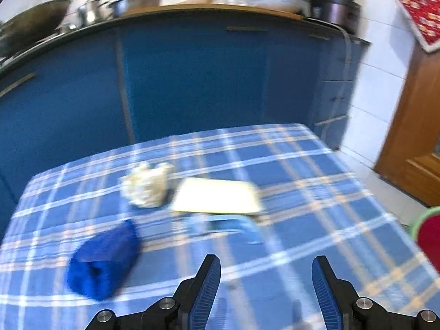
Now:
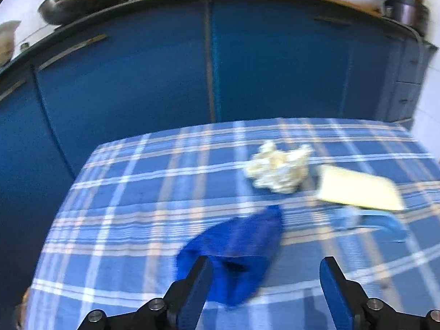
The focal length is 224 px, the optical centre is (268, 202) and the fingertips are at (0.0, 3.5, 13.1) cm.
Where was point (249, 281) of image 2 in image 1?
[106, 281]
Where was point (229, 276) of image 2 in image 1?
[94, 277]
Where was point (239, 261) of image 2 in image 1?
[96, 265]
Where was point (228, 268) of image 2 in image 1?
[93, 271]
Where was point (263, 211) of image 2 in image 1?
[120, 225]
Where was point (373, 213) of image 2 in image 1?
[225, 218]
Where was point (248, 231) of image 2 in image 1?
[107, 242]
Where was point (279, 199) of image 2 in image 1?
[149, 213]
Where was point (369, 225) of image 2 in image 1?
[223, 229]
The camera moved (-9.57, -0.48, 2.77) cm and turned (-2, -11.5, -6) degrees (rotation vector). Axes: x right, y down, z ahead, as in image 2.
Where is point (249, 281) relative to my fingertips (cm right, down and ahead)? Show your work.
Match in image 1: (106, 281)
Lens distortion: too large to triangulate
Estimated depth ≈ 13.6 cm
Right of the camera ≈ -1.2 cm
Down from the camera ≈ 5.0 cm
Offset = (right, down, depth) − fingertips = (-1.2, 5.0, 13.6) − (0.0, 3.5, 13.1) = (-1.2, 1.5, 0.5) cm
Between the fingers? maybe
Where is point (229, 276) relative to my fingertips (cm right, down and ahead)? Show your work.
Match in image 1: (94, 277)
Lens distortion: too large to triangulate
Estimated depth ≈ 13.8 cm
Right of the camera ≈ -2.5 cm
Down from the camera ≈ 4.8 cm
Offset = (right, down, depth) − fingertips = (-2.5, 4.8, 13.8) − (0.0, 3.5, 13.1) = (-2.5, 1.3, 0.7) cm
Between the fingers? maybe
